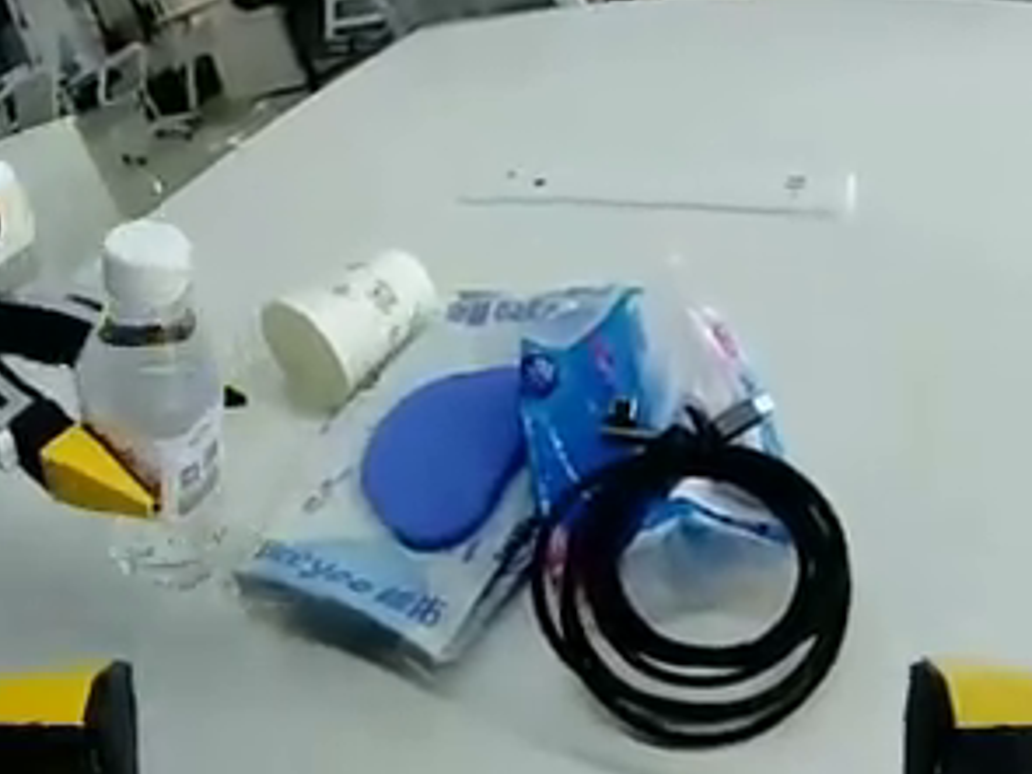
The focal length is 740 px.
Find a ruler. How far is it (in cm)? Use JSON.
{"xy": [676, 190], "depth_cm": 52.2}
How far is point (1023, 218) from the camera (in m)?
0.39
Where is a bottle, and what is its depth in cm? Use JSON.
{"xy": [155, 408], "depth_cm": 25.0}
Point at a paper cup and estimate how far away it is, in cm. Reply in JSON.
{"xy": [355, 330], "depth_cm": 40.4}
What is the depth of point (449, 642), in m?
0.27
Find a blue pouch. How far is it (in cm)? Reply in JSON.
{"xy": [442, 457], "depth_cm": 34.9}
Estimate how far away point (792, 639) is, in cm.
22.8
